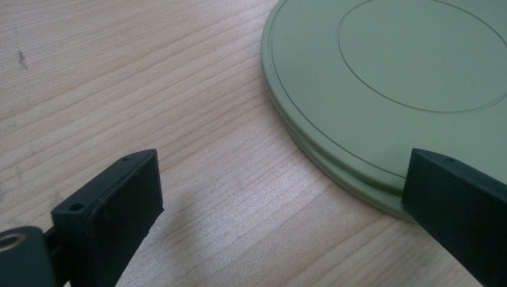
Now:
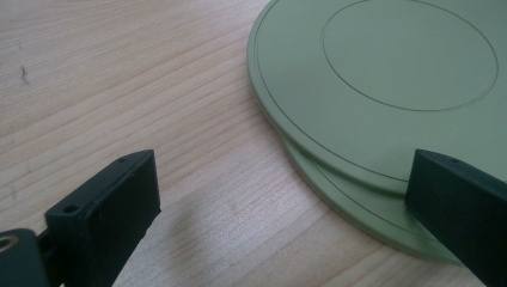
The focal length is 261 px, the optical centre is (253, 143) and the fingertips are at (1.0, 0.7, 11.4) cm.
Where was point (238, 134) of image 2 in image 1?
[241, 114]
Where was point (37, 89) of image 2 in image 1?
[36, 73]
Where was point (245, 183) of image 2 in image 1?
[250, 160]
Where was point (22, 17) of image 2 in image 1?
[16, 2]
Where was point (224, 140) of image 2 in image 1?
[227, 120]
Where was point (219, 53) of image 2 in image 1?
[219, 37]
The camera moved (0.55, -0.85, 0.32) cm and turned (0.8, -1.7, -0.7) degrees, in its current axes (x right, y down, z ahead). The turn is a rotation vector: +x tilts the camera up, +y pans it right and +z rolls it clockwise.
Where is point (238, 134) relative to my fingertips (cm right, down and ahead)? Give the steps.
In image 1: (241, 114)
Lens distortion: small
With the camera's turn undone = (241, 114) rotated by (-0.8, 1.7, 0.7) degrees = (249, 118)
Disparity in y = 118 - 134 = -16 px
Pixels from centre = 118 - 143 = -25 px
Depth = (focal length * move down - pixels from centre * move ahead) / disparity = (261 * (-0.85) - (-25) * 0.32) / (-16) = (-221.85 - (-8)) / (-16) = -213.85 / (-16) = 13.4 cm
Right of the camera = (x - centre x) * depth / focal length = (238 - 253) * 13.4 / 261 = -0.8 cm
Down from the camera = (y - centre y) * depth / focal length = (134 - 143) * 13.4 / 261 = -0.5 cm
From the fingertips = (right, down, depth) - fingertips = (-0.8, -0.5, 13.4) - (1.0, 0.7, 11.4) = (-1.8, -1.2, 2.0) cm
Between the fingers? no
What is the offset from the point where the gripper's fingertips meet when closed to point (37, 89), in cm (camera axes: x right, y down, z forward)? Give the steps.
In image 1: (36, 73)
Lens distortion: small
With the camera's turn undone = (36, 73) rotated by (-0.8, 1.7, 0.7) degrees = (50, 76)
Disparity in x = 50 - 37 = 13 px
Pixels from centre = 50 - 253 = -203 px
Depth = (focal length * move right - pixels from centre * move ahead) / disparity = (261 * 0.55 - (-203) * 0.32) / 13 = (143.55 - (-64.96)) / 13 = 208.51 / 13 = 16.0 cm
Right of the camera ~ -13.4 cm
Down from the camera ~ -3.4 cm
From the fingertips = (right, down, depth) - fingertips = (-13.4, -3.4, 16.0) - (1.0, 0.7, 11.4) = (-14.4, -4.1, 4.6) cm
Between the fingers? no
